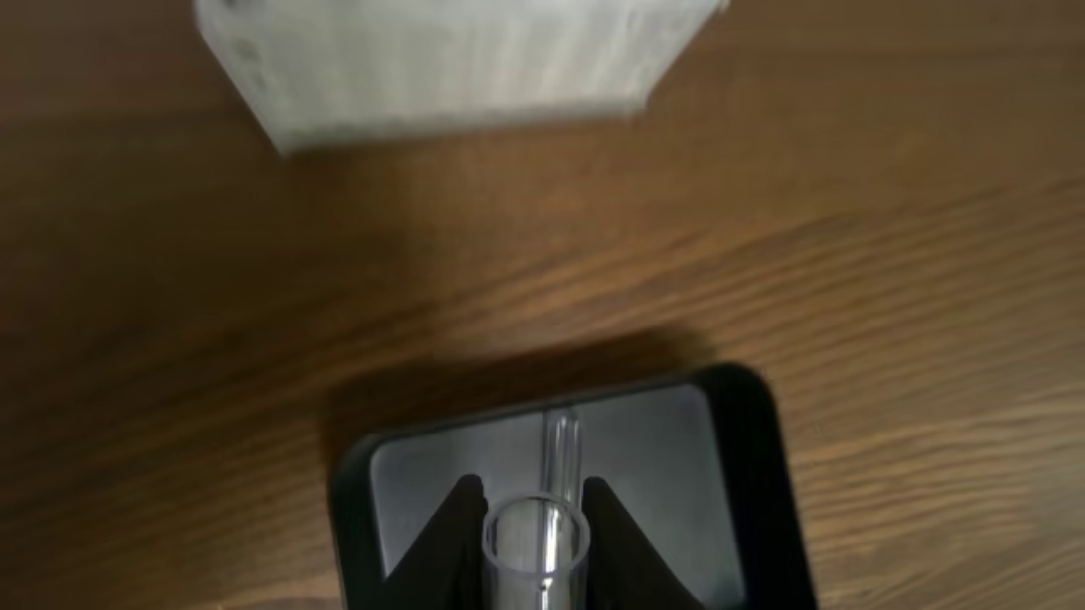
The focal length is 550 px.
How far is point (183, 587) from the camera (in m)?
0.22
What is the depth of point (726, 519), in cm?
26.2
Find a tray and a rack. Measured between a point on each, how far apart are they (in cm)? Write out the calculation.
Tray: at (745, 492), depth ≈ 25.2 cm
Rack: at (458, 68), depth ≈ 23.1 cm
Difference in the image plane ≈ 22.7 cm
Depth difference = 25.2 − 23.1 = 2.1 cm
Straight-line distance = √(difference in the image plane² + depth difference²) = √(22.7² + 2.1²) = 22.8 cm
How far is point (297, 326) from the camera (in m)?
0.24
